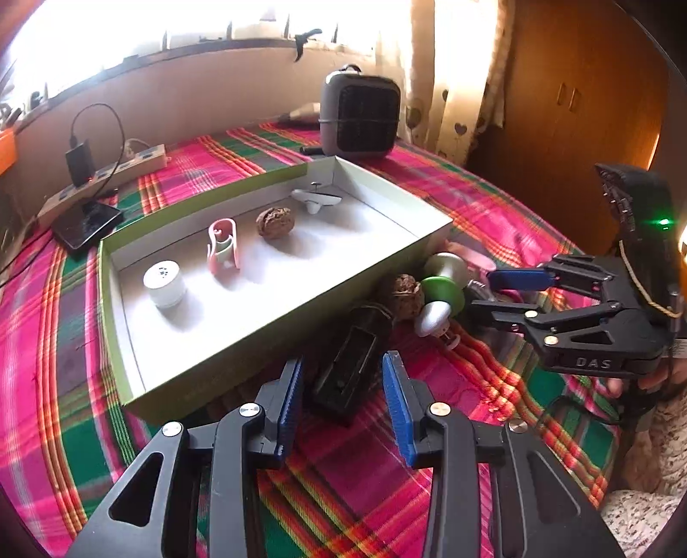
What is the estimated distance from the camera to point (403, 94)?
475mm

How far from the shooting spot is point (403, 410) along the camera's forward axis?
0.250ft

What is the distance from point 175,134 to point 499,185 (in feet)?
3.621

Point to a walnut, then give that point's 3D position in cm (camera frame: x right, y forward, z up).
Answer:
(276, 226), at (-5.0, 19.2, 3.9)

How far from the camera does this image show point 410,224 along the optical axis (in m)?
0.233

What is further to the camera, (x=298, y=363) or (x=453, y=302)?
(x=453, y=302)

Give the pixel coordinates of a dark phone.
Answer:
(85,228)

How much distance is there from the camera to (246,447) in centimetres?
5.9

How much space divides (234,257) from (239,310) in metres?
0.049

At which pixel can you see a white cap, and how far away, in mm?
(165, 284), 137 mm

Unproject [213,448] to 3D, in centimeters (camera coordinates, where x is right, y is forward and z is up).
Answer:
(-3.9, 6.0, -5.0)

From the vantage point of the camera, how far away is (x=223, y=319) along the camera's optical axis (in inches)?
5.84

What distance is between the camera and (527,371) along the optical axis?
14.3cm

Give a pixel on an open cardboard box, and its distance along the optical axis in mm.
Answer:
(240, 357), 107 mm

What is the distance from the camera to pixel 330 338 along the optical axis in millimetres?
150

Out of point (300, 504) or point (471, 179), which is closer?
point (300, 504)

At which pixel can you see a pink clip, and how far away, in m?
(223,251), 0.170 m

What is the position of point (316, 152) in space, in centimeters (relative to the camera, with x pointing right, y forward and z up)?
(-4.0, 36.5, 19.0)

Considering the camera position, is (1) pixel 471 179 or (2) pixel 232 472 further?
(1) pixel 471 179

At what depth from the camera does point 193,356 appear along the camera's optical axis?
0.418 ft

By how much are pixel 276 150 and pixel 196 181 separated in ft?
0.474

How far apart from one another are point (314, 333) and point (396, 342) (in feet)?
0.161
